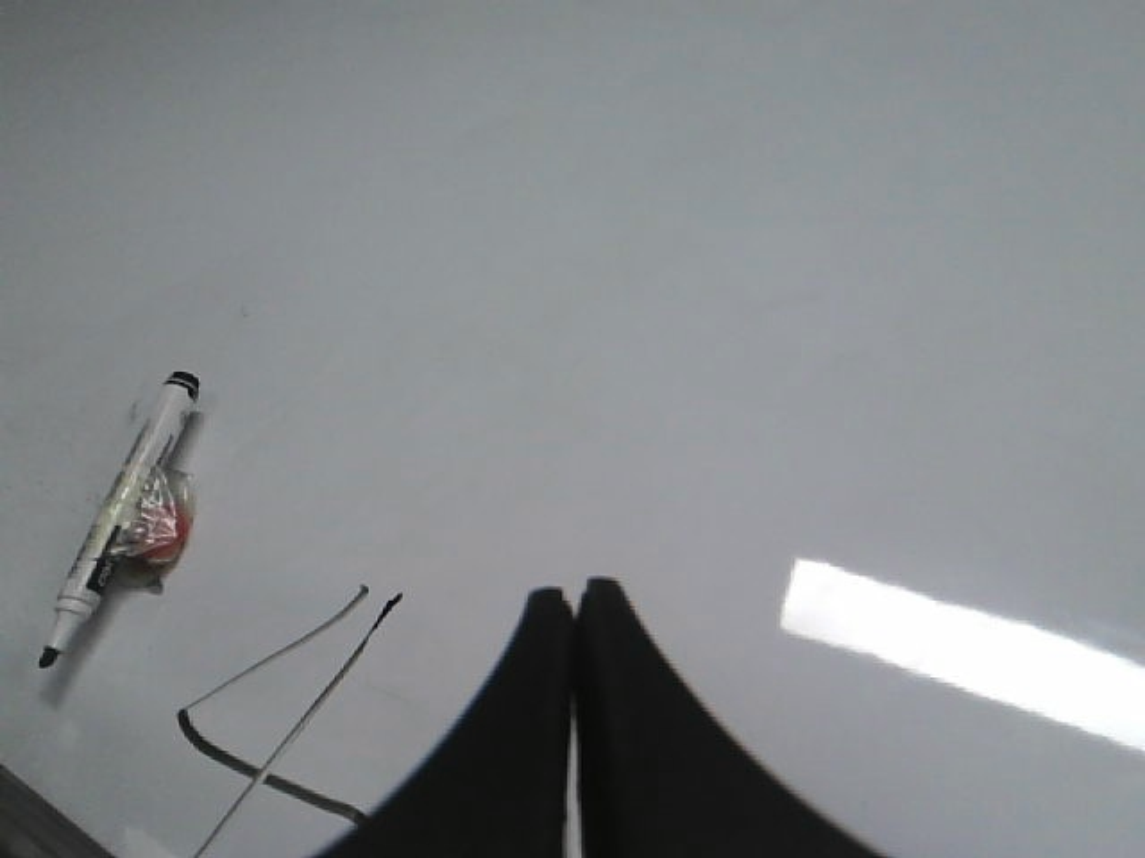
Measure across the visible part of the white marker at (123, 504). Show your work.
Physical size ~ 13.9 cm
Endpoints: (45, 667), (187, 374)
Size in the image = sqrt((187 - 45)**2 + (667 - 374)**2) = 326 px
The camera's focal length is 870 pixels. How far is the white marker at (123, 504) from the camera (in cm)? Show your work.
Depth = focal length * physical size / size in the image = 870 * 13.9 / 326 = 37.1 cm
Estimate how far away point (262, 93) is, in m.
0.59
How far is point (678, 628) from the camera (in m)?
0.31
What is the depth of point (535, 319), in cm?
41.5
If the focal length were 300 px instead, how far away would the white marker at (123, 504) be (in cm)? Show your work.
Depth = focal length * physical size / size in the image = 300 * 13.9 / 326 = 12.8 cm
